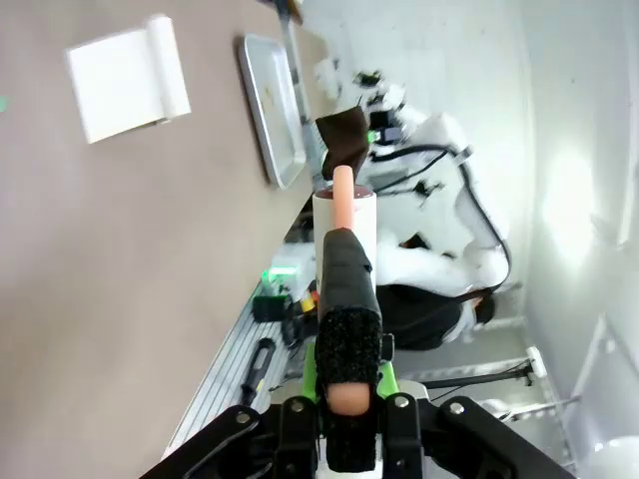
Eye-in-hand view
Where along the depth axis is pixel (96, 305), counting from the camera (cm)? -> Maybe 30.0 cm.
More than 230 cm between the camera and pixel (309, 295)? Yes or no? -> No.
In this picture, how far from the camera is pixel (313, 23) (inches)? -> I'd estimate 126.4 in.
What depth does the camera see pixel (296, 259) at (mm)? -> 1078 mm.
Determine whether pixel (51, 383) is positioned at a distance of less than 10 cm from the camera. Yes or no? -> No.
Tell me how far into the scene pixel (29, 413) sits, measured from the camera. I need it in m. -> Around 0.198 m.
